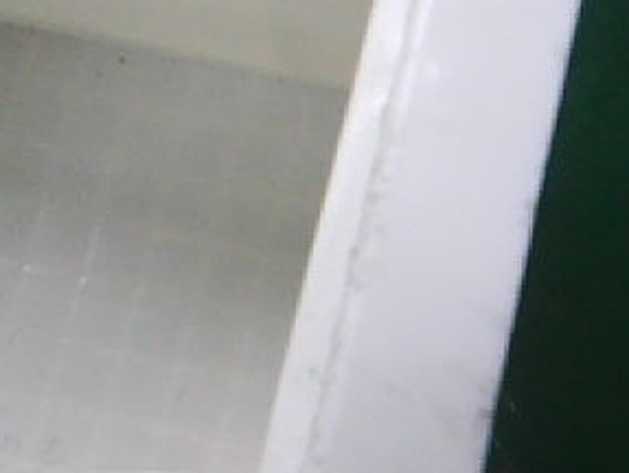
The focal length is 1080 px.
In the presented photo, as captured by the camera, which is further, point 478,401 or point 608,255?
point 608,255

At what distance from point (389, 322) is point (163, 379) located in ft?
0.796

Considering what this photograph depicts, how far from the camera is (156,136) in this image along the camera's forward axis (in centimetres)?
33.6

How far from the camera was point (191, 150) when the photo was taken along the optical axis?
338mm

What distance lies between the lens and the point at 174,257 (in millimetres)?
336

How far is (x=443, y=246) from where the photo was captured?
100mm

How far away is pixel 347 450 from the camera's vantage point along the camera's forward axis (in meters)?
0.094

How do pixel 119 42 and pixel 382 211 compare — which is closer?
pixel 382 211

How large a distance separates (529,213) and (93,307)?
24.5 cm

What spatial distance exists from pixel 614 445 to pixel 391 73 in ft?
0.941

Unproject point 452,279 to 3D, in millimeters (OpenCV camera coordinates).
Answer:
(13, 4, 100)

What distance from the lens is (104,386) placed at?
0.321 metres

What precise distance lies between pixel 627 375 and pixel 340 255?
28.8 cm

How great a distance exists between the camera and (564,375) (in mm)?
366

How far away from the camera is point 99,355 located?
1.052ft

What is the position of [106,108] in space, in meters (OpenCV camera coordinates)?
(-0.065, -0.040, 0.339)

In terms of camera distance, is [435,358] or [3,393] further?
[3,393]

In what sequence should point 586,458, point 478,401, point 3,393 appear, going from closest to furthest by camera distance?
point 478,401
point 3,393
point 586,458

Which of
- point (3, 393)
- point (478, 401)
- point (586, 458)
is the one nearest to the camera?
point (478, 401)

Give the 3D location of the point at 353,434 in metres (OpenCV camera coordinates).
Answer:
(0.004, 0.017, 0.095)

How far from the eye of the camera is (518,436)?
1.170 ft

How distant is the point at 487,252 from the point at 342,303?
0.014 metres
